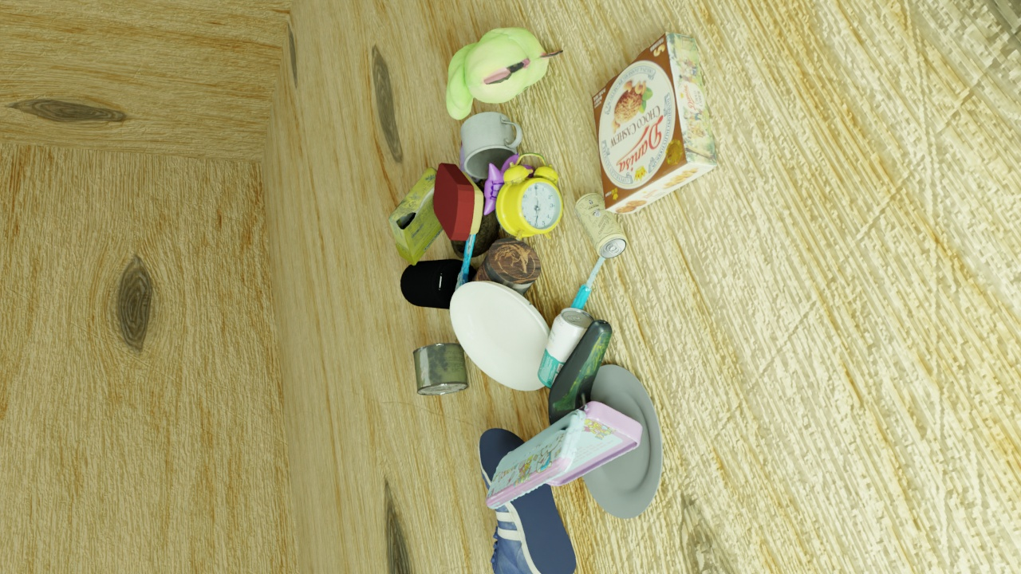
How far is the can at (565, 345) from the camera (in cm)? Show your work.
Endpoints: (584, 310), (539, 380)
True size ≈ 10.6 cm
Apparent size = √((584 − 539)² + (380 − 310)²) = 83 px
Focal length ≈ 730 px
Depth = focal length × true size ÷ apparent size = 730 × 10.6 ÷ 83 = 93.2 cm
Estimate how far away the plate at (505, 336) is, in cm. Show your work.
Endpoints: (452, 295), (543, 386)
True size ≈ 18.1 cm
Apparent size = √((543 − 452)² + (386 − 295)²) = 129 px
Depth = focal length × true size ÷ apparent size = 730 × 18.1 ÷ 129 = 102.4 cm
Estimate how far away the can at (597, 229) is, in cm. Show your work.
Endpoints: (585, 194), (618, 255)
True size ≈ 8.3 cm
Apparent size = √((618 − 585)² + (255 − 194)²) = 69 px
Depth = focal length × true size ÷ apparent size = 730 × 8.3 ÷ 69 = 87.8 cm
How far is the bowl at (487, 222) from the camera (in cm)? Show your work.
Endpoints: (485, 180), (454, 251)
True size ≈ 12.4 cm
Apparent size = √((485 − 454)² + (251 − 180)²) = 77 px
Depth = focal length × true size ÷ apparent size = 730 × 12.4 ÷ 77 = 117.6 cm
